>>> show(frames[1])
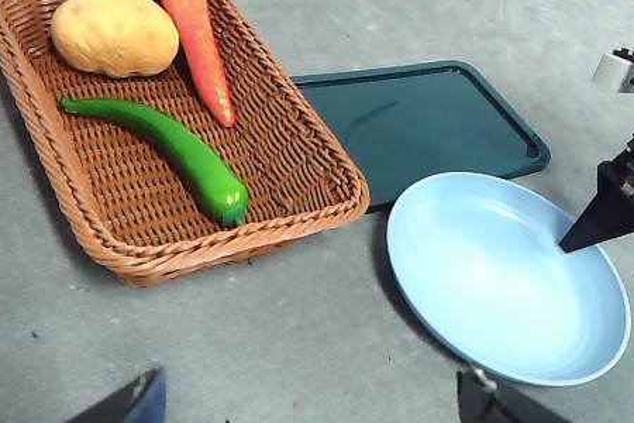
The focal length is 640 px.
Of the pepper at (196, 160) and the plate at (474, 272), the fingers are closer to the pepper.
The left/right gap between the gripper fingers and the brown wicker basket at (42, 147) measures 6.3 in to the left.
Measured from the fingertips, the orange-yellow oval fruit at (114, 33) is 16.7 in away.
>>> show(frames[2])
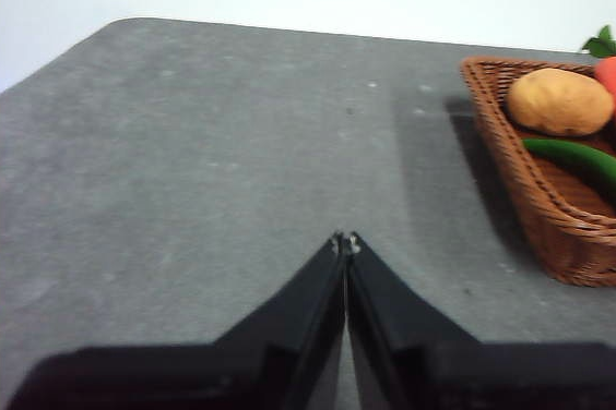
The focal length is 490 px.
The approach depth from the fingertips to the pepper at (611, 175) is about 9.5 in.
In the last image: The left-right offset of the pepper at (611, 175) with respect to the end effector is 7.8 in to the right.
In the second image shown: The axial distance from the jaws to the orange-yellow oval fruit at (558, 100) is 13.2 in.
